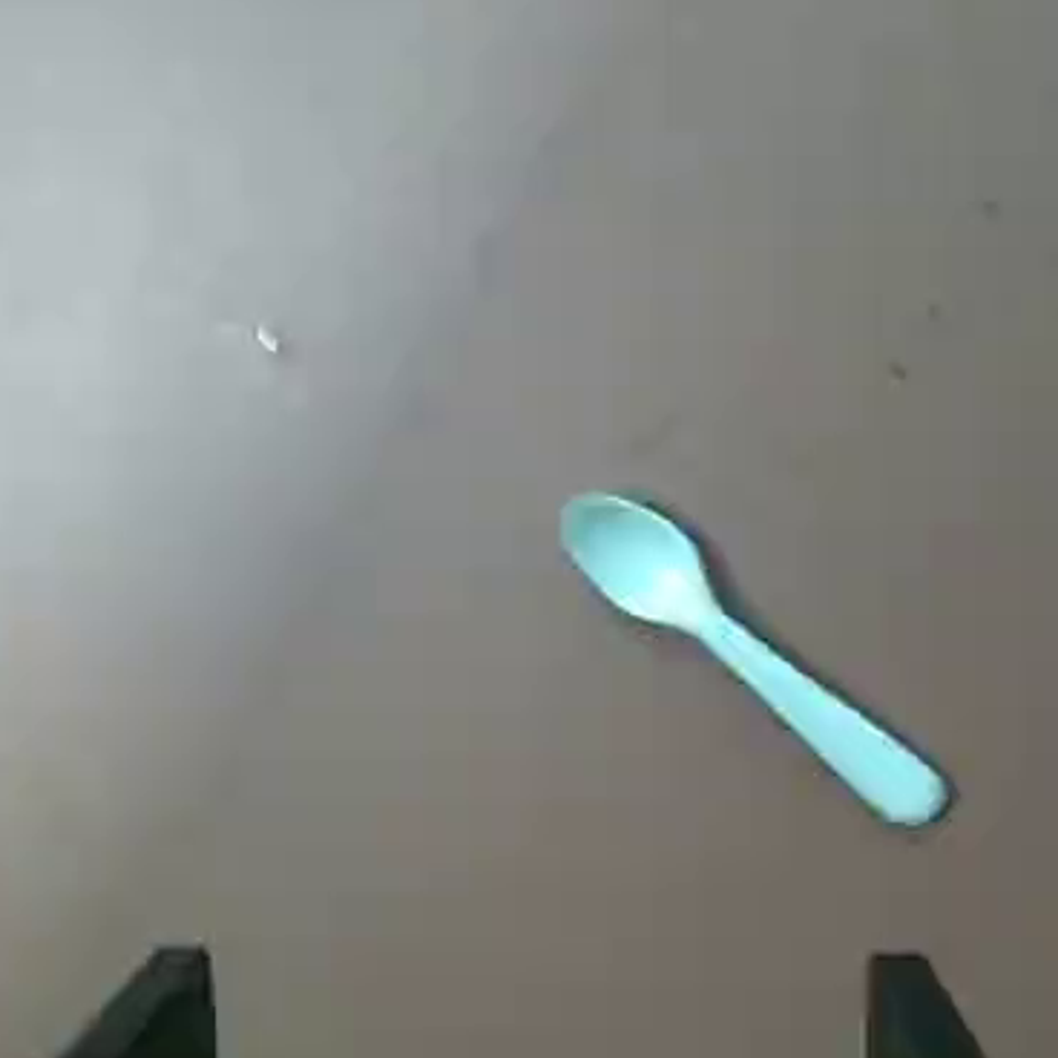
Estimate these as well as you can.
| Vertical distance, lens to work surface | 14.8 inches |
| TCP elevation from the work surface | 9.3 inches |
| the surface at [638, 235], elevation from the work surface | 0.0 inches |
